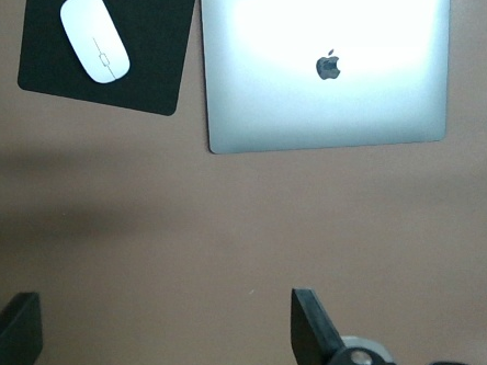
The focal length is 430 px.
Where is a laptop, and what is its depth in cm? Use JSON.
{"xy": [335, 60], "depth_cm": 53.0}
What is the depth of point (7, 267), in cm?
58.7
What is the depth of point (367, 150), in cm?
55.2
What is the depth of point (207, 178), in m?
0.562
